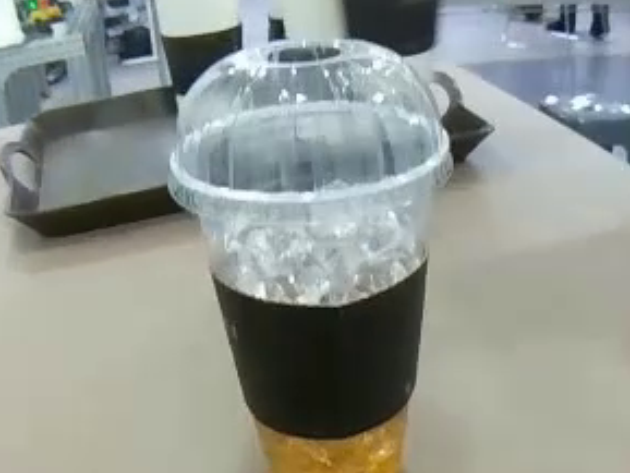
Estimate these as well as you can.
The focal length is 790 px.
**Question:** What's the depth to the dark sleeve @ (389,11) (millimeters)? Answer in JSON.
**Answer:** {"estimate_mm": 534}

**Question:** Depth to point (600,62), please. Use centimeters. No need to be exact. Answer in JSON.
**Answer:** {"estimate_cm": 465}

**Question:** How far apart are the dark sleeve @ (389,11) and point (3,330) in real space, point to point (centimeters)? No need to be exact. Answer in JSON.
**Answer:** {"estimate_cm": 33}

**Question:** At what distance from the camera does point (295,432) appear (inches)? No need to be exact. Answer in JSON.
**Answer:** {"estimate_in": 11}

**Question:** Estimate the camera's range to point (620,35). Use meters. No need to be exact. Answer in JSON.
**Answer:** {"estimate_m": 5.29}

